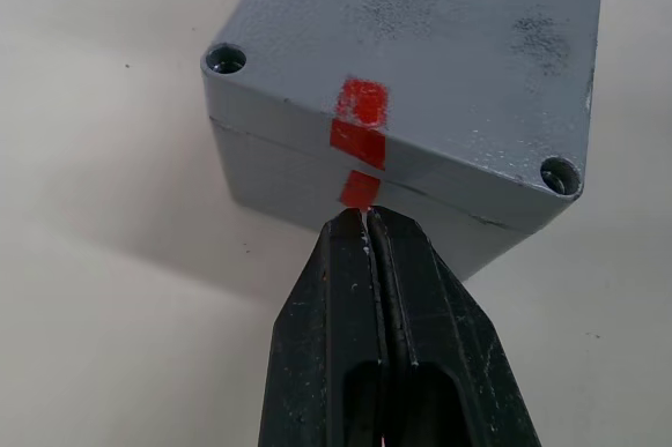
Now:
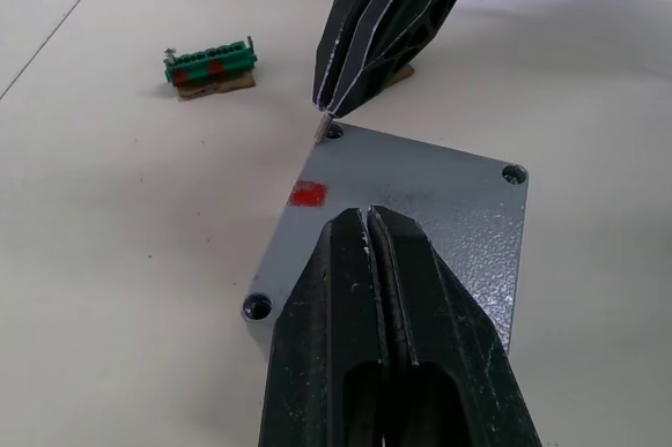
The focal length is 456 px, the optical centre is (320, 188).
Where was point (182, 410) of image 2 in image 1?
[152, 216]
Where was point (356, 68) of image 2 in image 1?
out of view
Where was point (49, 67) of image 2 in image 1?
out of view
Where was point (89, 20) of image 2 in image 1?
out of view
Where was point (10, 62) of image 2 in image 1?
out of view
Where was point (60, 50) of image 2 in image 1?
out of view
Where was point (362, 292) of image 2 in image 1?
on the gripper
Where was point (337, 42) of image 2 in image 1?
out of view
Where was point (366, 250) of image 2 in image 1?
on the gripper
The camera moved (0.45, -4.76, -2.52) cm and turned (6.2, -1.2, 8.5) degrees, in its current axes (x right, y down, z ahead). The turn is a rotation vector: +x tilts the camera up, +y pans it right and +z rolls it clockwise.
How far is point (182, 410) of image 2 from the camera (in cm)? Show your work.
In image 1: (152, 216)
Lens distortion: small
Corrected for the turn = (152, 216) rotated by (-6.2, 1.2, -8.5) degrees = (170, 290)
Parallax in y = 290 - 410 = -120 px
Pixels from centre = 290 - 188 = 102 px
Depth = (focal length * move down - pixels from centre * move ahead) / parallax = (456 * (-4.76) - 102 * (-2.52)) / (-120) = (-2170.56 - (-257.04)) / (-120) = -1913.52 / (-120) = 15.9 cm
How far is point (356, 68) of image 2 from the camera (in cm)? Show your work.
In image 1: out of view, so can't triangulate
Estimated depth ~ 13.5 cm
